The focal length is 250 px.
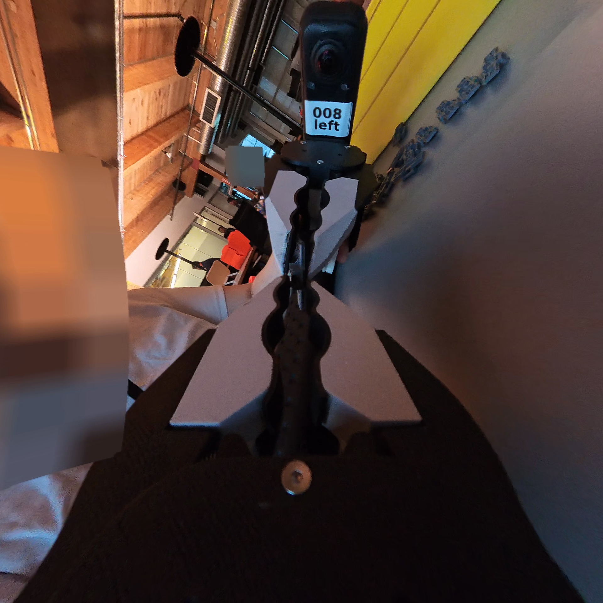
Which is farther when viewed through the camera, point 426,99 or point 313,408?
point 426,99

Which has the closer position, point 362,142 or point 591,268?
point 591,268

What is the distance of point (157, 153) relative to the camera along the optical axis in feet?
16.271

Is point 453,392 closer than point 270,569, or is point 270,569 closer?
point 270,569

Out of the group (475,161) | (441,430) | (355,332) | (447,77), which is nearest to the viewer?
(441,430)

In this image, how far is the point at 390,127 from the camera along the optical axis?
33.3cm

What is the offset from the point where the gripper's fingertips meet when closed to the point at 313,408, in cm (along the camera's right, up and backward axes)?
(1.2, -10.1, -5.6)

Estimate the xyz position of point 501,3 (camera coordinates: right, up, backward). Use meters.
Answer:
(0.191, 0.285, -0.243)

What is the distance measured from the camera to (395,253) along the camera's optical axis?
0.714ft

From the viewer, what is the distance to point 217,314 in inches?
18.35

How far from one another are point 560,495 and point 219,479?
0.338 ft

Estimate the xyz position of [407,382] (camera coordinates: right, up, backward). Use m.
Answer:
(0.031, -0.024, -0.074)

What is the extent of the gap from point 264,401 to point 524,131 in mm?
210

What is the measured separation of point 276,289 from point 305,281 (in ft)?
0.091

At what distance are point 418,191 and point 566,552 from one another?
0.234 m

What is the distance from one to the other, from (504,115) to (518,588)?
241mm

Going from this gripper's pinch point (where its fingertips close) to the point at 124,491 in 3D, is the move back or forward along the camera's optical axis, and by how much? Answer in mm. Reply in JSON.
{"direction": "back", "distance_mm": 102}

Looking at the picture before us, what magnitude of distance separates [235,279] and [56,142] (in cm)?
244.7

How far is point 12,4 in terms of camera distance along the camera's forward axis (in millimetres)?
1987

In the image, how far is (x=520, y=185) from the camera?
138mm

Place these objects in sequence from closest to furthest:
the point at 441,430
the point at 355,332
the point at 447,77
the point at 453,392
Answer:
the point at 441,430 < the point at 355,332 < the point at 453,392 < the point at 447,77

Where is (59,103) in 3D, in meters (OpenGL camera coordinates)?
(-2.464, 2.016, -2.576)

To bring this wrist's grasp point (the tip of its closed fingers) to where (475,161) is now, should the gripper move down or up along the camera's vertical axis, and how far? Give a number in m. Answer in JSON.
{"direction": "up", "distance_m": 0.085}

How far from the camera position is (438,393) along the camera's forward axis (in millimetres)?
71

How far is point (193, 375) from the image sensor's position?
0.077 m

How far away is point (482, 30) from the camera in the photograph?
9.91 inches

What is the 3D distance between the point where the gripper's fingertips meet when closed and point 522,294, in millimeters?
108
